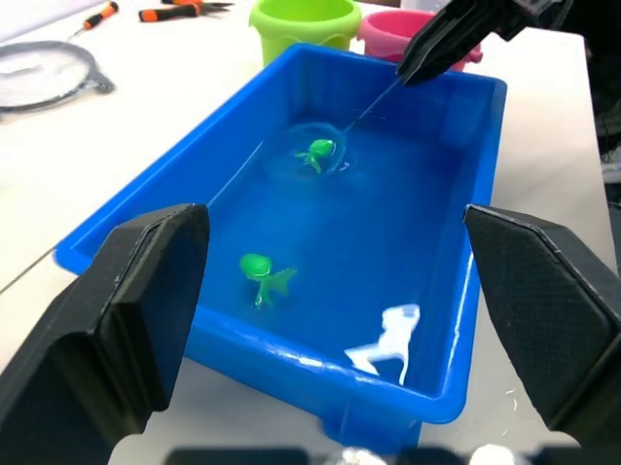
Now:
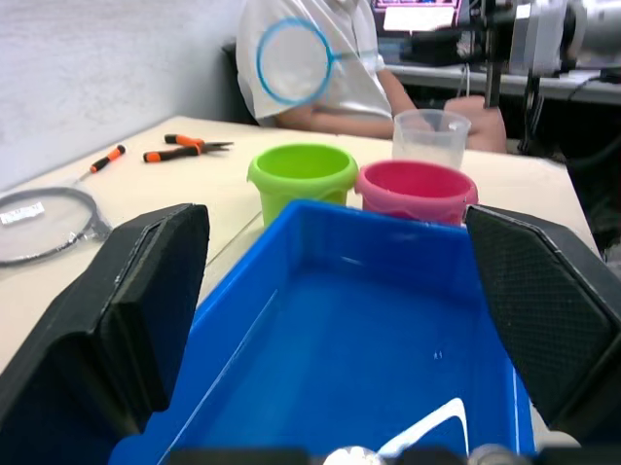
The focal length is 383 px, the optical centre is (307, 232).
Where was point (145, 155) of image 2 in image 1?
[140, 13]
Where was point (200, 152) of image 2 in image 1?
[198, 12]
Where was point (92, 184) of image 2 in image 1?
[88, 39]
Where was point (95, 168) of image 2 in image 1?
[89, 25]
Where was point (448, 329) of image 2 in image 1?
[436, 172]
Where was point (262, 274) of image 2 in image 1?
[261, 110]
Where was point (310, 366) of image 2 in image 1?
[305, 195]
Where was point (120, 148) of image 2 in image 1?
[113, 5]
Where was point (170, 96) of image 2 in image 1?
out of view
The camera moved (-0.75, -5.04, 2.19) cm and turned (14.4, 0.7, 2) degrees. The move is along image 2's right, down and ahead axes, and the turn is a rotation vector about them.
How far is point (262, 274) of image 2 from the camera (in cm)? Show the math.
In image 1: (261, 110)
Lens distortion: small
Without the rotation = (261, 110) rotated by (-14.4, -0.7, -2) degrees = (256, 212)
Shift in y = 212 - 274 = -62 px
Pixels from centre = 212 - 232 = -20 px
Depth = (focal length · move down - pixels from centre · move ahead) / shift = (383 · (-5.04) - (-20) · 2.19) / (-62) = (-1930.32 - (-43.8)) / (-62) = -1886.52 / (-62) = 30.4 cm
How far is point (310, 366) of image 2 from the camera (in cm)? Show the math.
In image 1: (305, 195)
Lens distortion: small
Without the rotation = (305, 195) rotated by (-14.4, -0.7, -2) degrees = (301, 292)
Shift in y = 292 - 366 = -74 px
Pixels from centre = 292 - 232 = 60 px
Depth = (focal length · move down - pixels from centre · move ahead) / shift = (383 · (-5.04) - 60 · 2.19) / (-74) = (-1930.32 - 131.4) / (-74) = -2061.72 / (-74) = 27.9 cm
